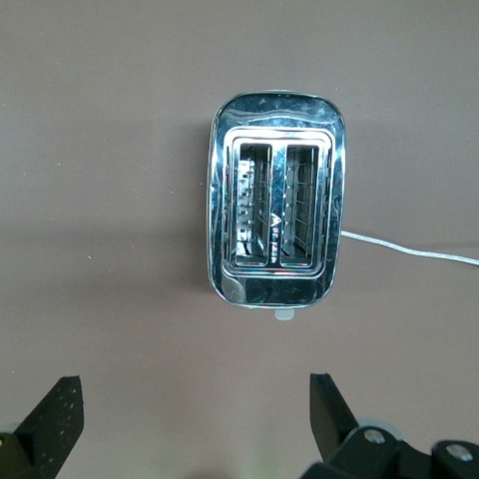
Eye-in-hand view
Estimate the physical length of the silver toaster located at (277, 142) from the picture. Use millimetres. No need to be exact. Say it as you would aloud.

two hundred forty-eight millimetres

Does the silver toaster located at (277, 142) measure wider than 280 millimetres across?

no

